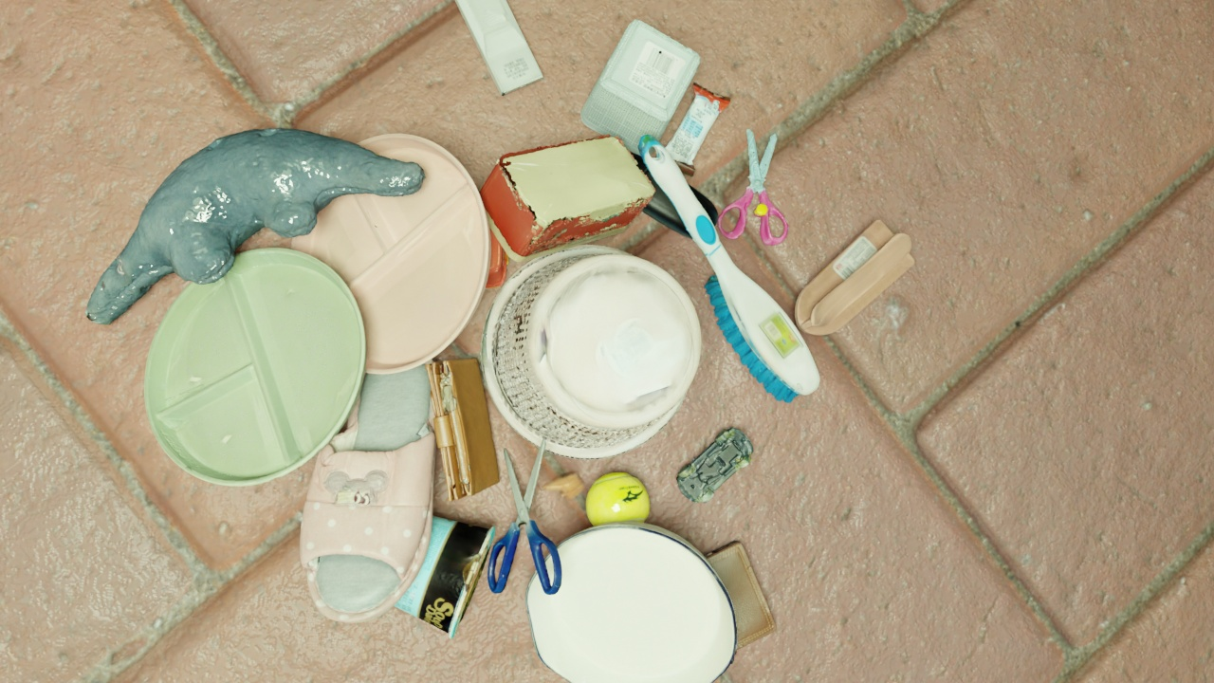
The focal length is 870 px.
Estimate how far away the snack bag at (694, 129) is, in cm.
93.8
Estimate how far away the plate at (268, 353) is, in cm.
82.2
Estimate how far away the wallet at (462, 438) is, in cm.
84.7
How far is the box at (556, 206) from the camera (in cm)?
84.5
